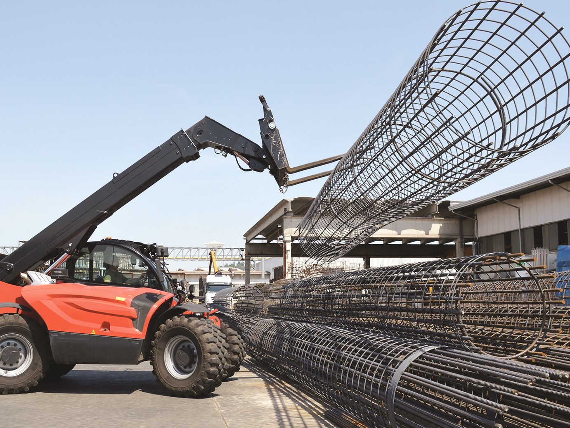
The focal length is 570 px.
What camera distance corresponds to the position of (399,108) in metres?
5.44

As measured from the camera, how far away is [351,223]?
9148mm

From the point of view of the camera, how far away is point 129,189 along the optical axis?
366 inches

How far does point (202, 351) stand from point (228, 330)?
5.06 ft

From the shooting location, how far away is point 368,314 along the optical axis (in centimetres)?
706

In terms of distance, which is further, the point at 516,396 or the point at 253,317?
the point at 253,317

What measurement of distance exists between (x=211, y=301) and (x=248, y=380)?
1138cm

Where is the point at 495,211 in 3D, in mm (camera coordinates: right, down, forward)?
(10750, -135, 29013)

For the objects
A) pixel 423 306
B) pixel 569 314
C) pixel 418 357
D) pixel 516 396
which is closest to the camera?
pixel 516 396

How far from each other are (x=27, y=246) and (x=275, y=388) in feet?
15.1

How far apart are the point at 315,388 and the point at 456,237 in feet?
86.0

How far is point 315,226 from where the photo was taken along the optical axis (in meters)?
10.7

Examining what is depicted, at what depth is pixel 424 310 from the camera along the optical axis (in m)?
5.51

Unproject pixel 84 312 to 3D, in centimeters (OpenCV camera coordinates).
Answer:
(-283, 139, 803)

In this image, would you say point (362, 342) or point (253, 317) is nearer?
point (362, 342)

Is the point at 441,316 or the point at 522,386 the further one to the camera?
the point at 441,316

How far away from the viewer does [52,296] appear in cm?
815

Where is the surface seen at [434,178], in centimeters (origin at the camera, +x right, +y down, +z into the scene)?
(147, -35, 560)

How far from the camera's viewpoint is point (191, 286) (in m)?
9.96

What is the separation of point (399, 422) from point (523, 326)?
226cm

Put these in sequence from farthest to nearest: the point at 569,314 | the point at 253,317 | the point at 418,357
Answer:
the point at 253,317, the point at 569,314, the point at 418,357

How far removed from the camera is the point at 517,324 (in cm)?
632

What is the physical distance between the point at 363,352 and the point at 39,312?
4.84 m
